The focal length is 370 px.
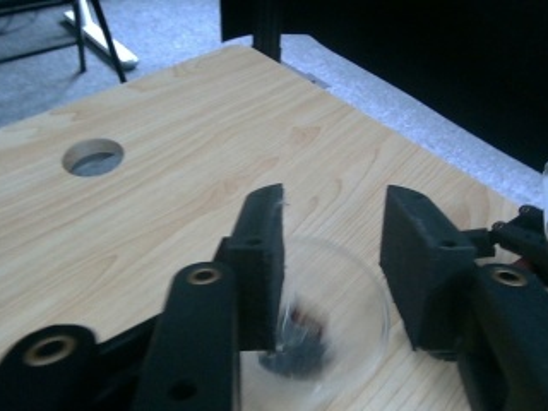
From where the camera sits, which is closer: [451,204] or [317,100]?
[451,204]

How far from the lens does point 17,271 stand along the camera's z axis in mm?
263

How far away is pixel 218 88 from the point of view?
0.423 m

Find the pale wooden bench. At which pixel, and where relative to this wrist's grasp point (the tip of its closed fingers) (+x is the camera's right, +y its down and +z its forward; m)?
[149,172], offset (-0.125, -0.037, 0.219)

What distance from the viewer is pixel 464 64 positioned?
1.041 metres

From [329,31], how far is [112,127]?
1173 mm

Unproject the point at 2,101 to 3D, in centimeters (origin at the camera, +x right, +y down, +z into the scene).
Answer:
(-92.7, -35.5, 133.3)

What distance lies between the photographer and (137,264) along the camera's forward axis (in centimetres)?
27.1

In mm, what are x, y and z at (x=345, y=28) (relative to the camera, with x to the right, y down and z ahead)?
(250, -621, 1284)

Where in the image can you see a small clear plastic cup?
(339,300)

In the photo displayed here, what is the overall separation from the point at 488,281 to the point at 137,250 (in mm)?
254

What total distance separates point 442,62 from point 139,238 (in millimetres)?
1108

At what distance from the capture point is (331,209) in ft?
1.048

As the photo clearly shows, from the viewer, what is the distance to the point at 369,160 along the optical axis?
365mm

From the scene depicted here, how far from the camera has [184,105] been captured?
39.8 centimetres

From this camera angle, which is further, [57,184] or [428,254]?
[57,184]

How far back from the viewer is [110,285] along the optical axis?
0.260 m

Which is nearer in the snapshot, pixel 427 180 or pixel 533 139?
pixel 427 180

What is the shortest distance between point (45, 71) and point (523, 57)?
63.55 inches
